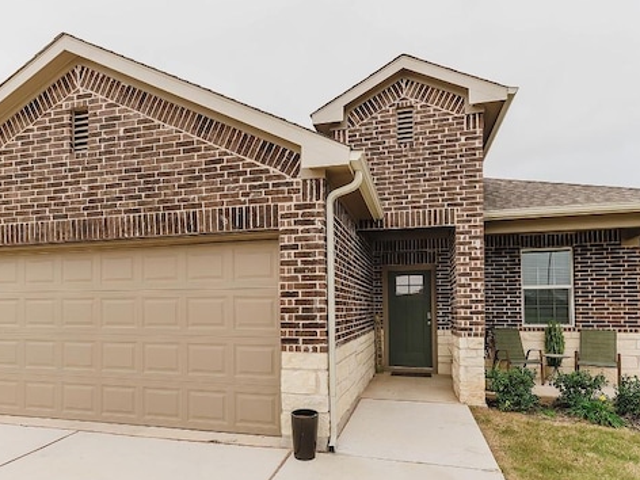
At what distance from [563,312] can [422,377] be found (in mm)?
3109

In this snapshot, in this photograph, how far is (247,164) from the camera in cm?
533

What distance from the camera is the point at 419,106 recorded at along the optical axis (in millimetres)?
7940

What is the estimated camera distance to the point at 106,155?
5789 millimetres

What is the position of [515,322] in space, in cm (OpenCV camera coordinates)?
(396, 166, 929)

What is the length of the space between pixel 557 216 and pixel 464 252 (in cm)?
190

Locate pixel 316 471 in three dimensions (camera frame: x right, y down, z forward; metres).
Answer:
(-0.04, 2.23, 4.36)

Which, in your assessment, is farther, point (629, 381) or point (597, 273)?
point (597, 273)

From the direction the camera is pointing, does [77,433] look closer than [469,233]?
Yes

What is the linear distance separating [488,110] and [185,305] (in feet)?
19.4

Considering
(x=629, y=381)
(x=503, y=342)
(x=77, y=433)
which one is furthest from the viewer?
(x=503, y=342)

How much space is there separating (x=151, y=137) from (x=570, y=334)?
27.8 ft

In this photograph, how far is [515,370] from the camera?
736 centimetres

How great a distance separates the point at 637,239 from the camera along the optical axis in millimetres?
8781

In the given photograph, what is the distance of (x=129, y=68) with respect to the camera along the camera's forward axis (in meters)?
5.65

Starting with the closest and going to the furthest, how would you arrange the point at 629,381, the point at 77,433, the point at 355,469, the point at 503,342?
1. the point at 355,469
2. the point at 77,433
3. the point at 629,381
4. the point at 503,342

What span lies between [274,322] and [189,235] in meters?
1.47

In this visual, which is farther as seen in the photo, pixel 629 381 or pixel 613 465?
pixel 629 381

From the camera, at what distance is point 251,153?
5.32 metres

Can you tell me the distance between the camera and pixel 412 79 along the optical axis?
7978mm

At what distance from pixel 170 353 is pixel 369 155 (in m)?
4.72

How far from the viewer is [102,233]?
18.7 feet

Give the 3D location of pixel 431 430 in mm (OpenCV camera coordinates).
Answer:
(1417, 2420, 5789)
